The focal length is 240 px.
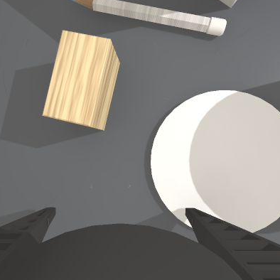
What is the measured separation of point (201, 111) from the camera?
157 mm

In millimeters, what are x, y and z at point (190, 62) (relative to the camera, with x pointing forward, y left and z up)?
(162, -34, 51)

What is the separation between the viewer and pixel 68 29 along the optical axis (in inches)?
6.52

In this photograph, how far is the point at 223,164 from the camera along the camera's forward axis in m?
0.156

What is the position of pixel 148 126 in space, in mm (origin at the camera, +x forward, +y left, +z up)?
(162, -5, 9)

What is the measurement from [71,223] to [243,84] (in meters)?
0.147

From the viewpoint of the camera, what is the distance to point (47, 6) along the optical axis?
167mm

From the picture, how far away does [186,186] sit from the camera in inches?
6.16

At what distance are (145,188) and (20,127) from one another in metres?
0.098

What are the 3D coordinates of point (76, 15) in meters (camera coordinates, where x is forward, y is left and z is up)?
(0.166, 0.045, 0.088)

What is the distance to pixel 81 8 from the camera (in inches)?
6.52

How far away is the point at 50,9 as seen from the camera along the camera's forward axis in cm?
16.7

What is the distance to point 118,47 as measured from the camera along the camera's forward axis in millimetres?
164

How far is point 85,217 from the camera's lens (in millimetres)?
163
